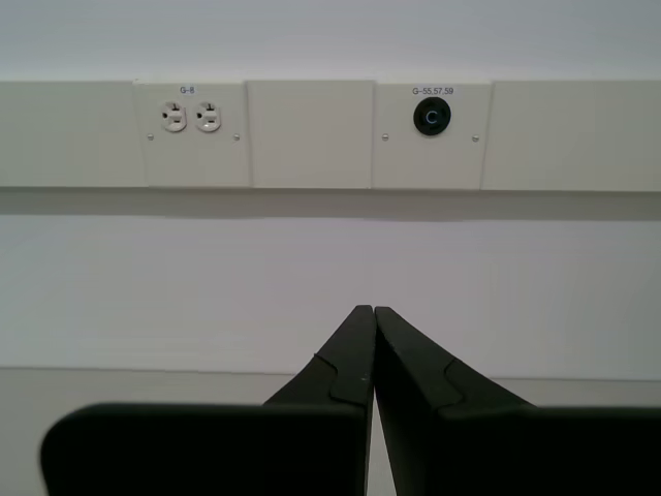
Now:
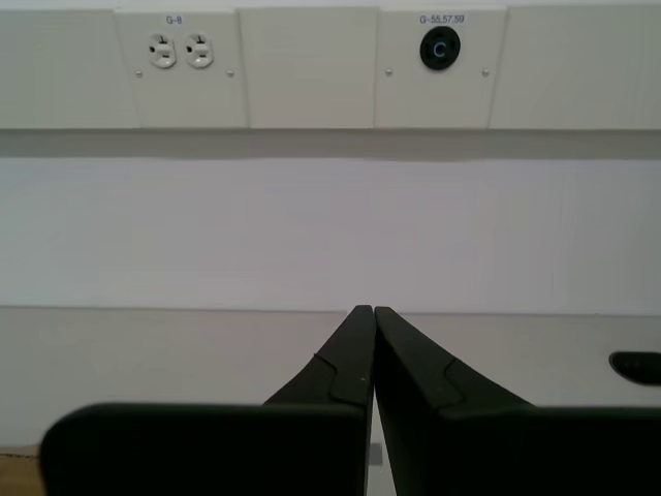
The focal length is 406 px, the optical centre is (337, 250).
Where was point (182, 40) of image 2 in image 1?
[193, 108]
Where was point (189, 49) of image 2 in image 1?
[199, 115]
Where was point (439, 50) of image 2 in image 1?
[431, 117]
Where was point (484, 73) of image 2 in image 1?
[475, 139]
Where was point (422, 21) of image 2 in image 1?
[415, 92]
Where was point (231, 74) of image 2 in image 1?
[238, 138]
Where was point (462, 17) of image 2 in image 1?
[451, 89]
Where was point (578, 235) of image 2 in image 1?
[577, 295]
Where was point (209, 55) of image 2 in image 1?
[217, 120]
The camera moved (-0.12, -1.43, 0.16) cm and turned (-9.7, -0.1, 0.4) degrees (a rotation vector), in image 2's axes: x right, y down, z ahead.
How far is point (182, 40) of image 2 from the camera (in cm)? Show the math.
Match in image 1: (193, 108)
Lens distortion: small
Without the rotation = (193, 108) rotated by (9.7, 0.1, -0.4) degrees = (181, 26)
Disparity in y = 26 − 40 = -14 px
Pixels from centre = 26 − 250 = -224 px
Depth = (focal length × move down − pixels from centre × move ahead) / disparity = (406 × (-1.43) − (-224) × 0.16) / (-14) = (-580.58 − (-35.84)) / (-14) = -544.74 / (-14) = 38.9 cm
